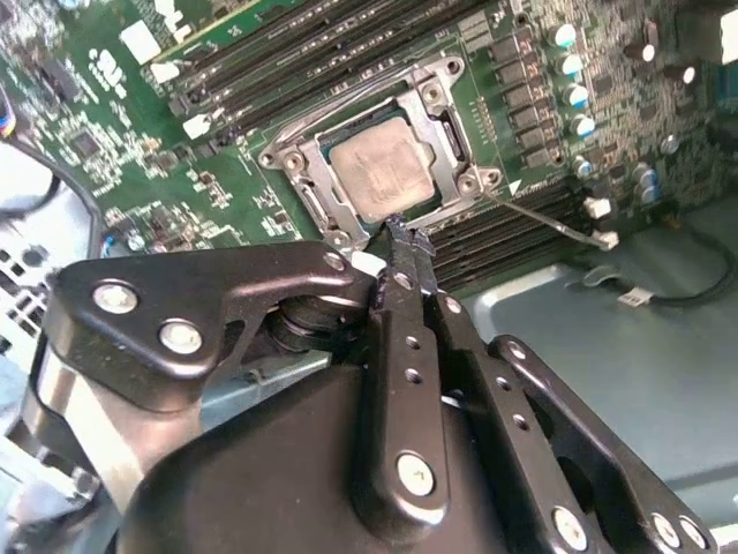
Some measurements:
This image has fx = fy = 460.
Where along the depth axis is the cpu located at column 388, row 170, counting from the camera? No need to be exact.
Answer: 8in
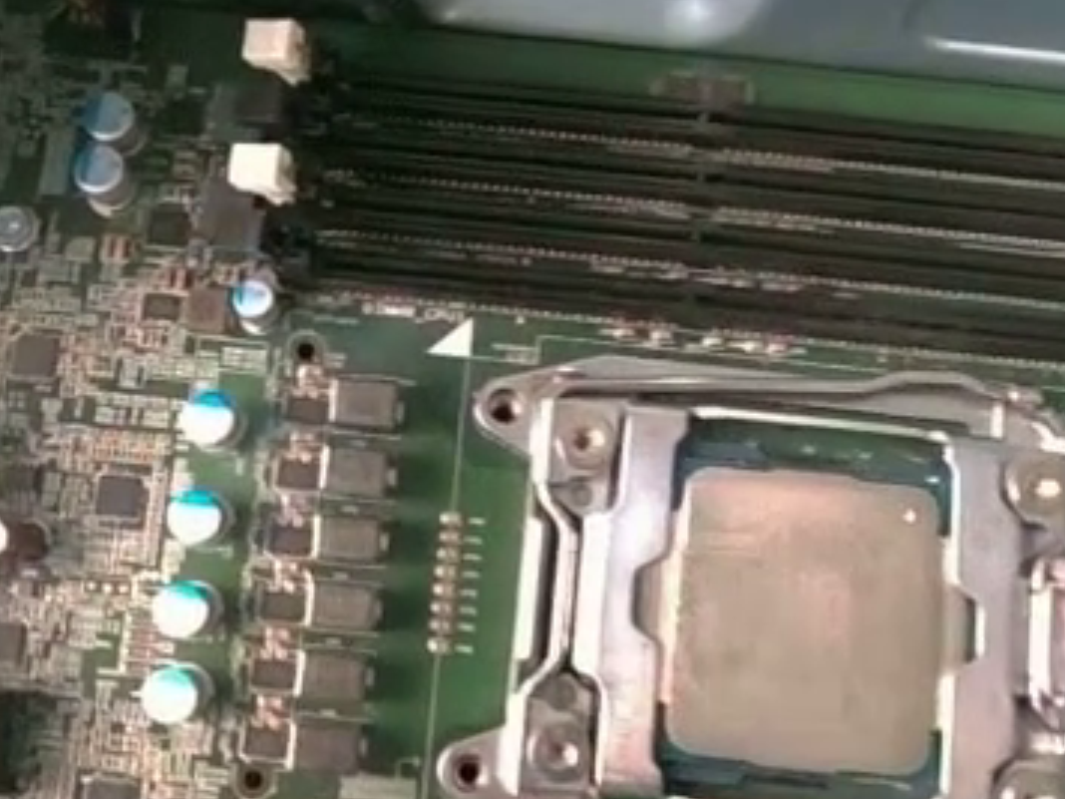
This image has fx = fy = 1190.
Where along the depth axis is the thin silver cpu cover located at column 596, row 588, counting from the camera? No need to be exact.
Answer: 7in
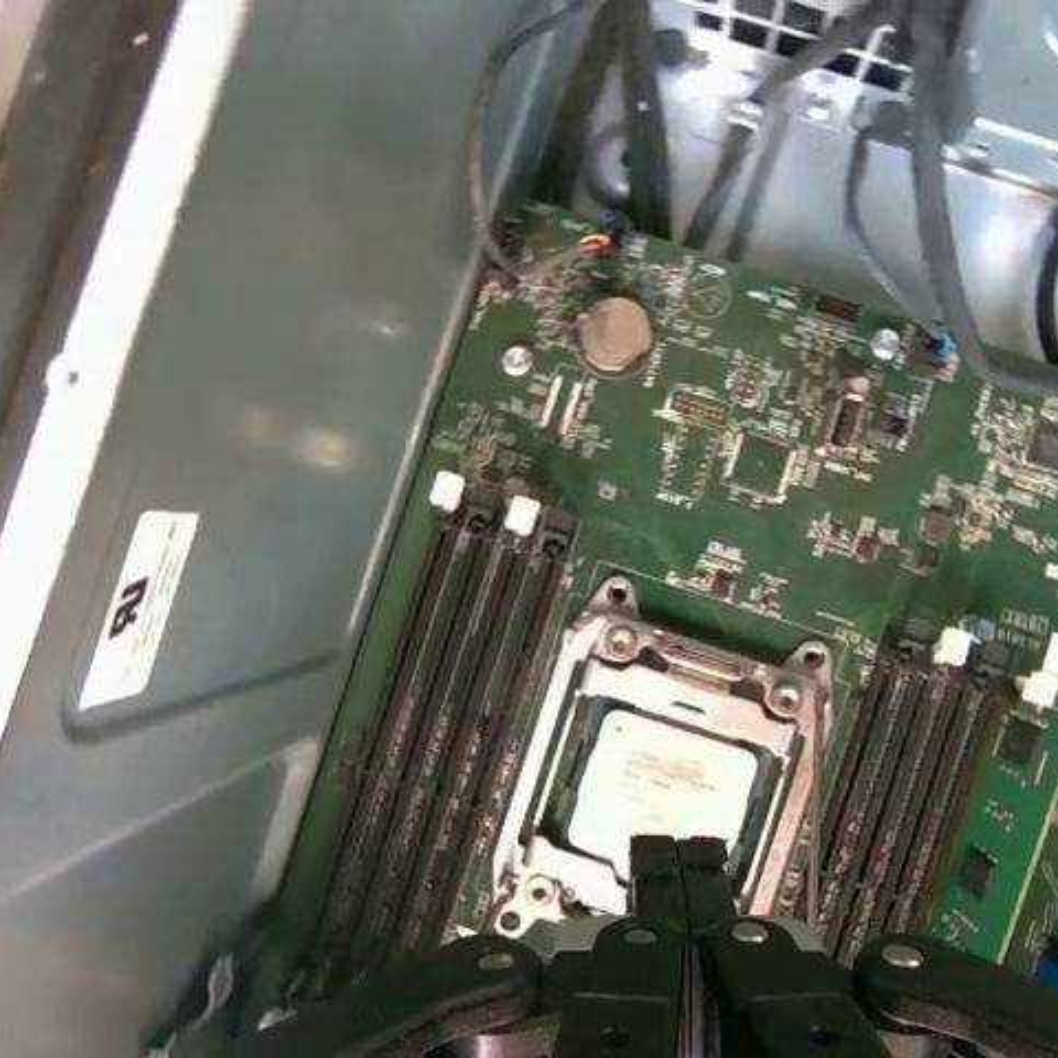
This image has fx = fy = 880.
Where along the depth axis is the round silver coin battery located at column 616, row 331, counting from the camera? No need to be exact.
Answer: 9in
